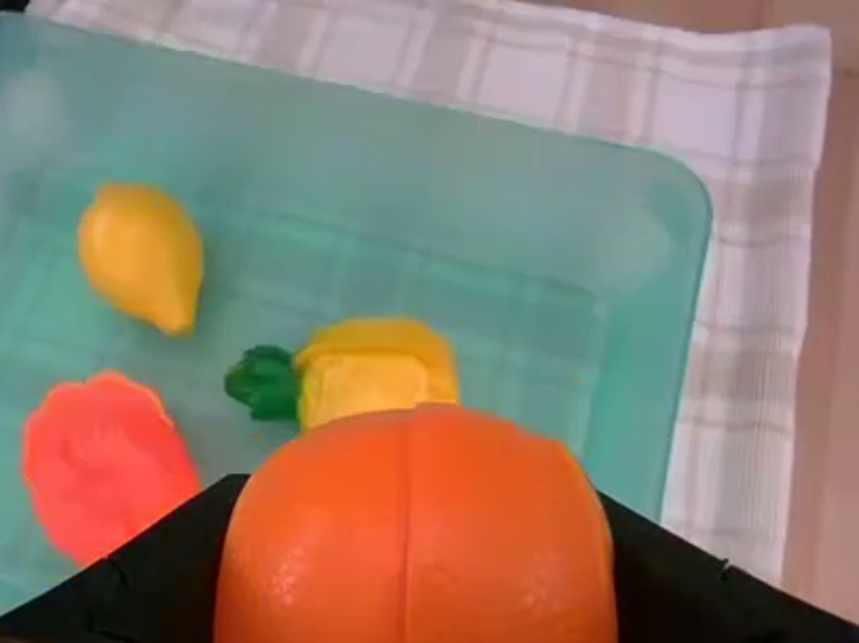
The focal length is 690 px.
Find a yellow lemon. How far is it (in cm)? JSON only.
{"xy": [142, 252], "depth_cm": 23.2}
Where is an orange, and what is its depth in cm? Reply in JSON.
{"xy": [415, 582], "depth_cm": 7.1}
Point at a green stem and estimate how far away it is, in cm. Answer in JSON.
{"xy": [265, 383], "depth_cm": 22.6}
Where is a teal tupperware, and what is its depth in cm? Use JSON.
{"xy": [540, 233], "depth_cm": 25.9}
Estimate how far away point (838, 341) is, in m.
0.254
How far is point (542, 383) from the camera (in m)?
0.249
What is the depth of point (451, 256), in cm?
26.8
